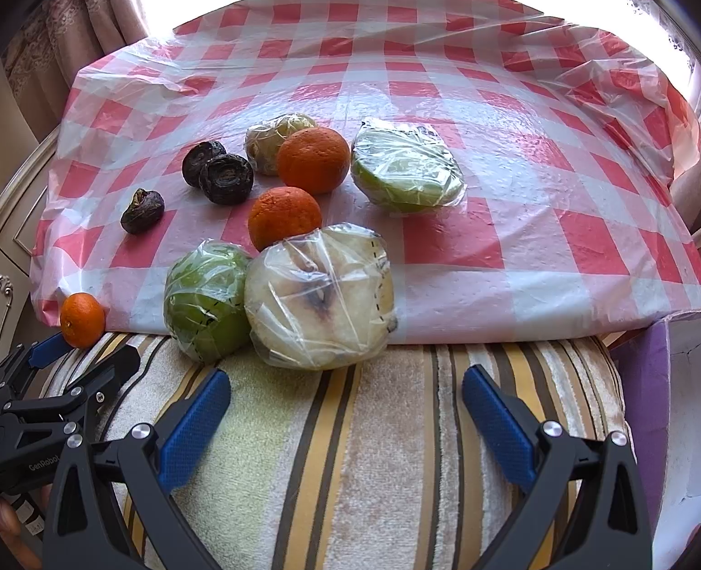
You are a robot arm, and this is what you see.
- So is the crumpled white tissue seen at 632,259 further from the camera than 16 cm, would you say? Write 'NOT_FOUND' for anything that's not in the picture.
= NOT_FOUND
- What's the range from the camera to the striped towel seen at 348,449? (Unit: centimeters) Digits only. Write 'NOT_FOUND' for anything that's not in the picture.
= 9.4
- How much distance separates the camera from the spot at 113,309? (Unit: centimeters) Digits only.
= 14.7
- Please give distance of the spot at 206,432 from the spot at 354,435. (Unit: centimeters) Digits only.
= 5.7
